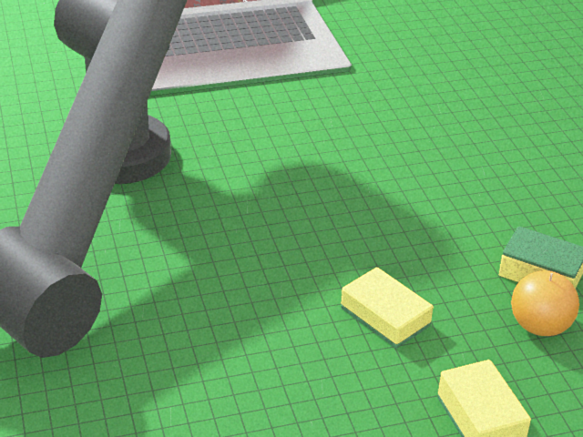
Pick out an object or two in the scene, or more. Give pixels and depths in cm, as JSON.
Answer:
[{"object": "laptop", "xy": [247, 45], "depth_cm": 181.8}]

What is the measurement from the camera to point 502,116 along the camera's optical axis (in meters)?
1.700

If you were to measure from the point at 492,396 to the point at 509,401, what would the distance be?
18mm

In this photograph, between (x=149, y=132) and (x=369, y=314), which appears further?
(x=149, y=132)

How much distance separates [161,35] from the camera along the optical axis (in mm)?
1387

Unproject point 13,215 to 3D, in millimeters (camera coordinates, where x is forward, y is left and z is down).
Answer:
(1483, 355, -4)

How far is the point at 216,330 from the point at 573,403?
1.322 feet

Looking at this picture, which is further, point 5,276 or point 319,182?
point 319,182

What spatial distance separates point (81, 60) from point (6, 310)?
682 mm

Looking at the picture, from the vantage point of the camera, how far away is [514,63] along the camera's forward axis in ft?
5.985

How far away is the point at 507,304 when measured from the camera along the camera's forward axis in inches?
54.22

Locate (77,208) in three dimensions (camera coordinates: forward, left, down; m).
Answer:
(1.262, 0.232, -0.010)

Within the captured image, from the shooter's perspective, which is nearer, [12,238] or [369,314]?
[12,238]

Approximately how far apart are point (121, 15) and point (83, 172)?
0.714 ft

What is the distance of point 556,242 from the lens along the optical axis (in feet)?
4.625

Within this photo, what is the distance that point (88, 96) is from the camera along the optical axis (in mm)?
1326

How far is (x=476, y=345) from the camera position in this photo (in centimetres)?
132.1

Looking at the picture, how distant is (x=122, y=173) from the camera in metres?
1.528
